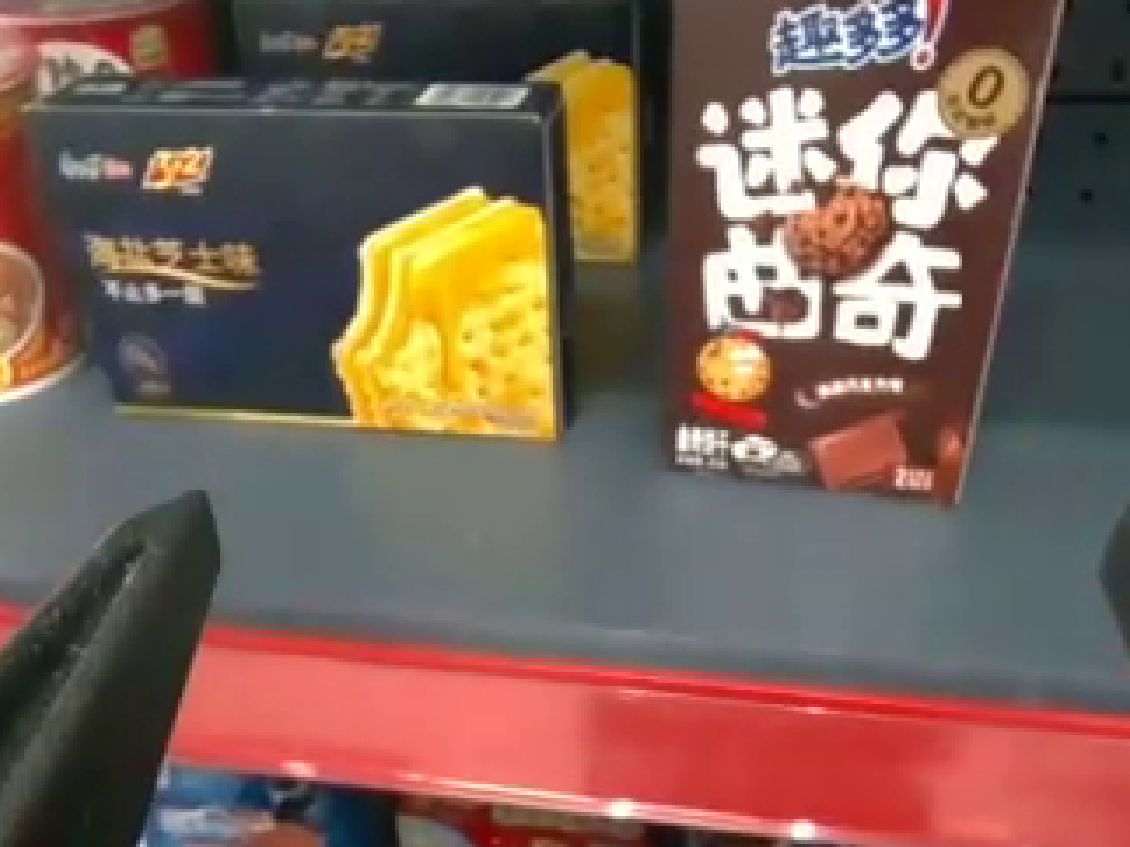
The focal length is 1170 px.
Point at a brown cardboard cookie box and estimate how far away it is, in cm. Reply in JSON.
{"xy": [855, 201], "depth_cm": 28.7}
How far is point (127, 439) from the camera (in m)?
0.37
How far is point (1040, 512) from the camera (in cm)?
33.8
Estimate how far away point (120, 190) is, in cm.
33.4
